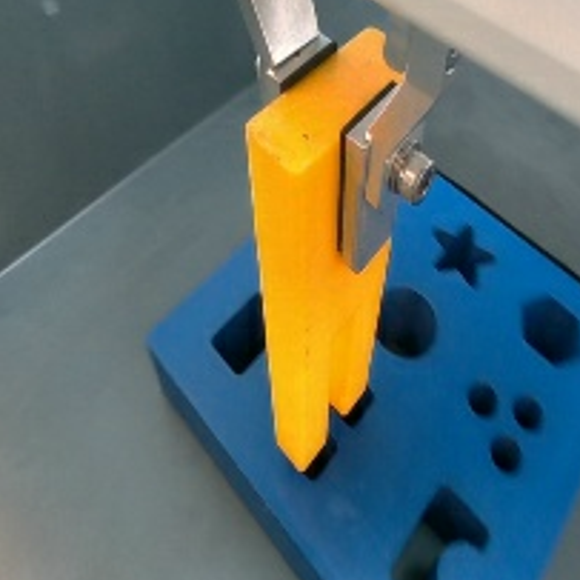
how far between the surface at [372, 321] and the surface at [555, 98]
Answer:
12.9 cm
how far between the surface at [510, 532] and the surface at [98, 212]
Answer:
36.2 cm
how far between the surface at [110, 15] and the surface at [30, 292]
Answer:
17.7 cm
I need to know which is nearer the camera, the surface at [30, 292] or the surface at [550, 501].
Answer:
The surface at [550, 501]
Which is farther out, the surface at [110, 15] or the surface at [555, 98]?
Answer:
The surface at [110, 15]
